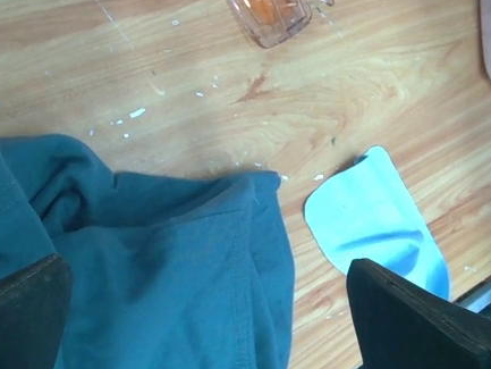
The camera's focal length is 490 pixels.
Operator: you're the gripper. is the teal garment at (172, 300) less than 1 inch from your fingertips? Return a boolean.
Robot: False
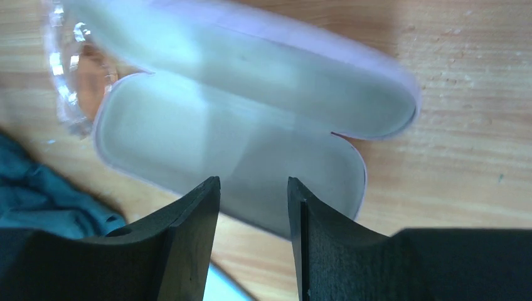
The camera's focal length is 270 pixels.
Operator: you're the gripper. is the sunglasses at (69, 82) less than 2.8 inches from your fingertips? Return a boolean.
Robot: False
